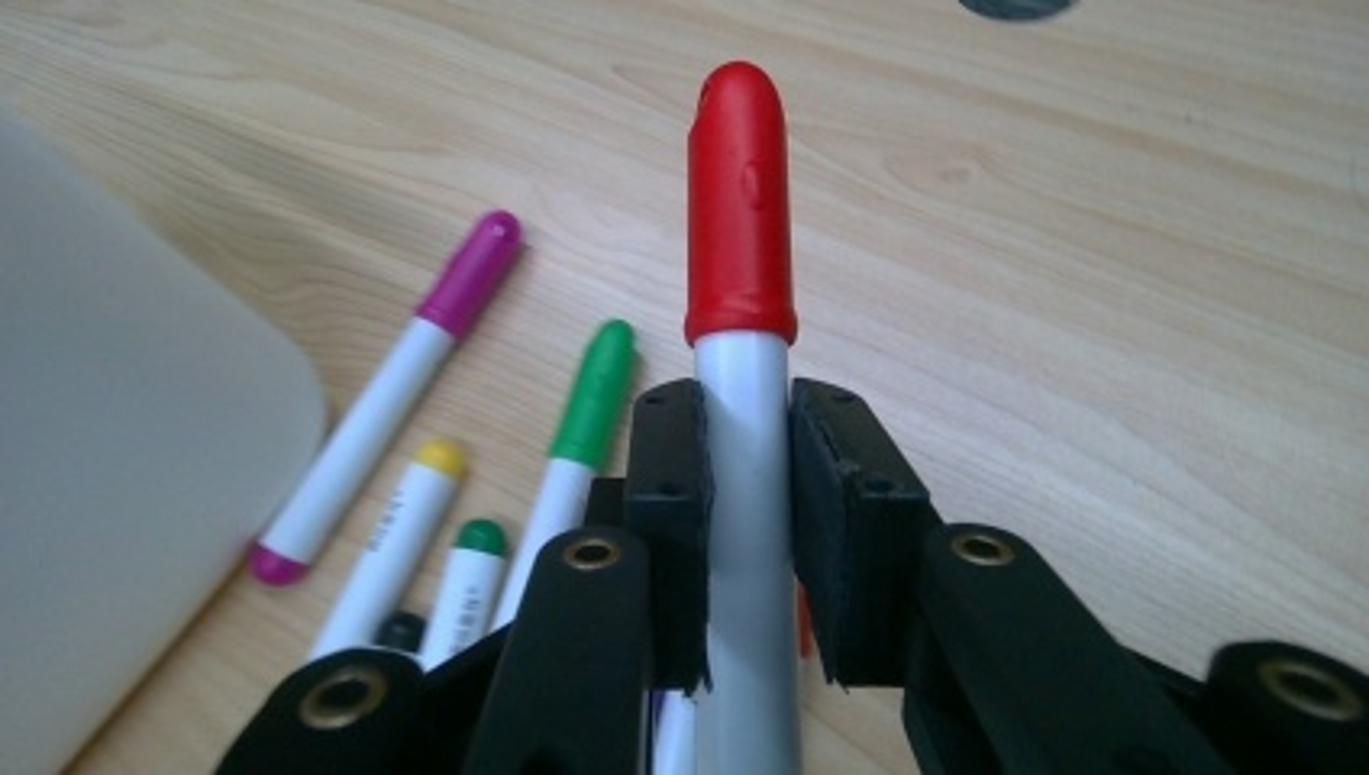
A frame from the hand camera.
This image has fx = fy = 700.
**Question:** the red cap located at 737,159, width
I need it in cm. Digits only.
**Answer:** 1.6

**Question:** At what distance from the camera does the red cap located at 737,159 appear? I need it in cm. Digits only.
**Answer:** 11.0

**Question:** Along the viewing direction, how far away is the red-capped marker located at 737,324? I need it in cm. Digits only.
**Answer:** 10.1

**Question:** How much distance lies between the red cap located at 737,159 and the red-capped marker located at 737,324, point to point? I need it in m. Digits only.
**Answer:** 0.028

